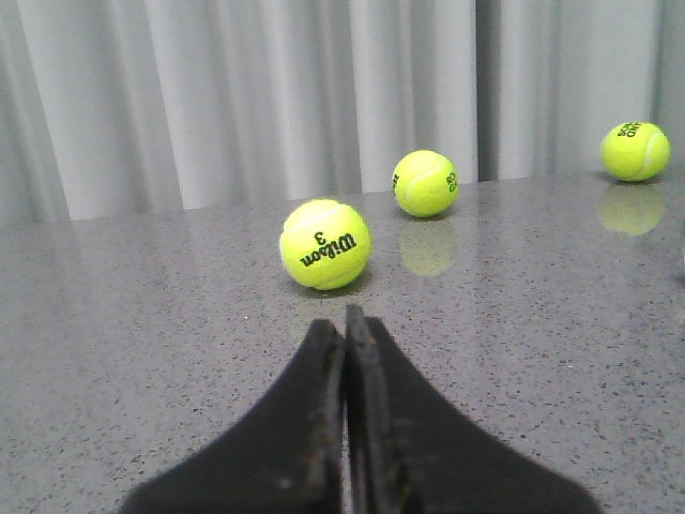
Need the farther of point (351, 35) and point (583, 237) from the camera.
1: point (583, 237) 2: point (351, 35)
2: point (351, 35)
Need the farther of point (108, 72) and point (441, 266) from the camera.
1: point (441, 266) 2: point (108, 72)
2: point (108, 72)
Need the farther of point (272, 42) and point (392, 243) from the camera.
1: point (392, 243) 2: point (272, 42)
2: point (272, 42)
